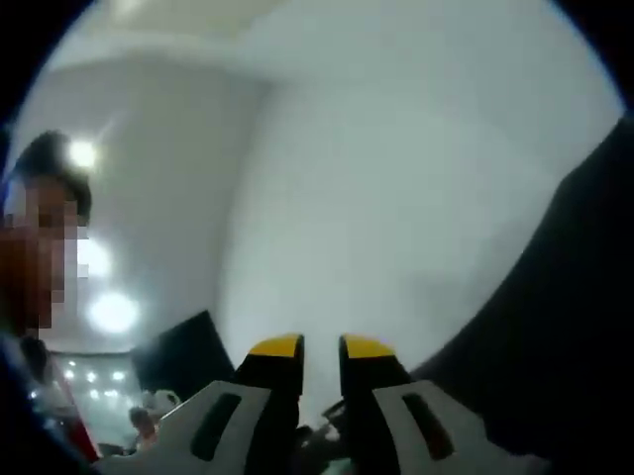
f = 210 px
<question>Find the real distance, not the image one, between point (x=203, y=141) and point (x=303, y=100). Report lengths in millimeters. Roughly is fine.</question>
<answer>726</answer>
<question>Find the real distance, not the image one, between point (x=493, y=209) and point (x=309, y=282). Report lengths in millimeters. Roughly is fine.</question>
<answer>806</answer>
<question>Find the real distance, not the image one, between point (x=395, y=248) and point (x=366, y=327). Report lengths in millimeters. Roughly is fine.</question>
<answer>329</answer>
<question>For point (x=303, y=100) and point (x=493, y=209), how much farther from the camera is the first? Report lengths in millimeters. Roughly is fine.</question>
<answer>529</answer>
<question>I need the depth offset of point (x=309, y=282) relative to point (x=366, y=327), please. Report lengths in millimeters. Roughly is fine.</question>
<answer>224</answer>
